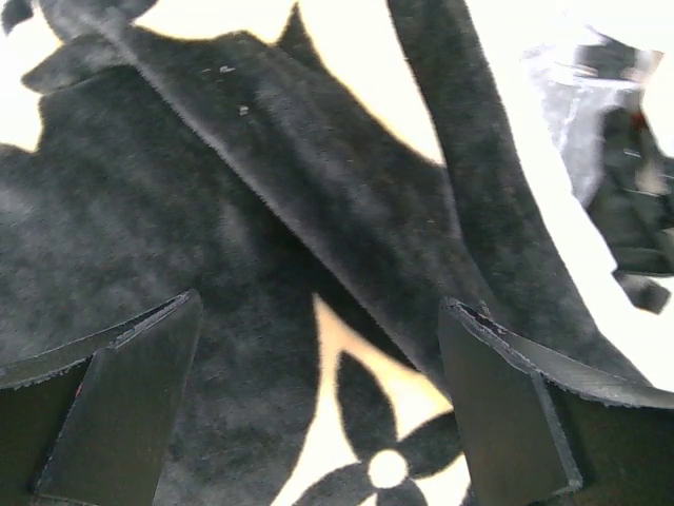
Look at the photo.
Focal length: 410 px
tool tip to the plush fabric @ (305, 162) along axis: 5.5 cm.
fingertip-to-plush fabric lateral offset: Left by 0.7 cm.
